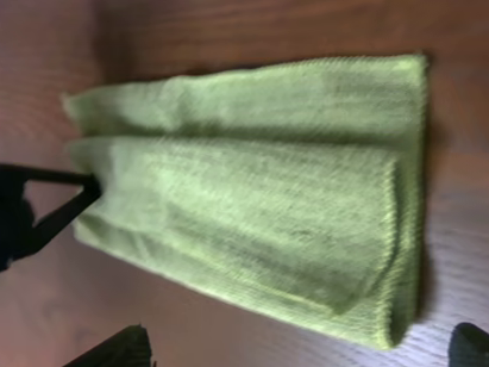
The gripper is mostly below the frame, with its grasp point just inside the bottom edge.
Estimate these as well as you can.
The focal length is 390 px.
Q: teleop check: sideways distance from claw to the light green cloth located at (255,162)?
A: 0.8 inches to the left
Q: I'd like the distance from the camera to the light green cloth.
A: 7.5 inches
